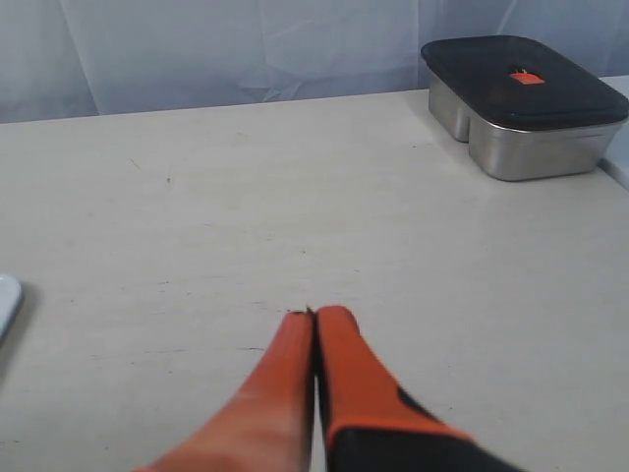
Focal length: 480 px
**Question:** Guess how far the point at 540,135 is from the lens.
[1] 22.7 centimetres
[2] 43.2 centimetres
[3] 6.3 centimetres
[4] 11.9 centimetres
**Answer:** 2

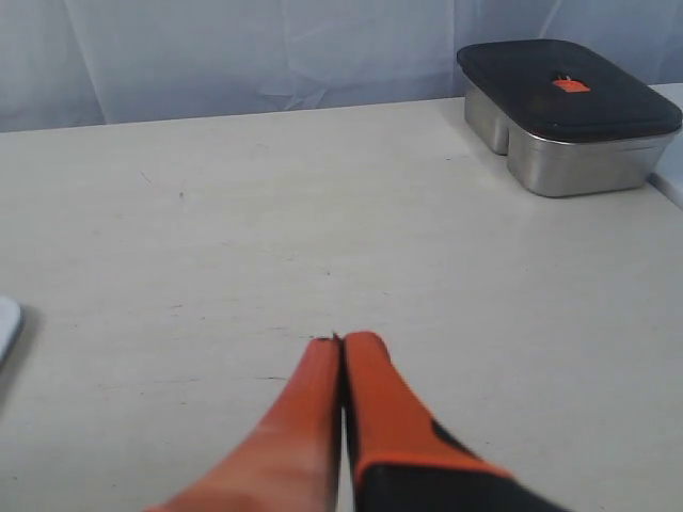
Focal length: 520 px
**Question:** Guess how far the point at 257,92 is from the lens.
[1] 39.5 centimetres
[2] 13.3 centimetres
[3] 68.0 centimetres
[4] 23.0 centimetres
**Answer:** 3

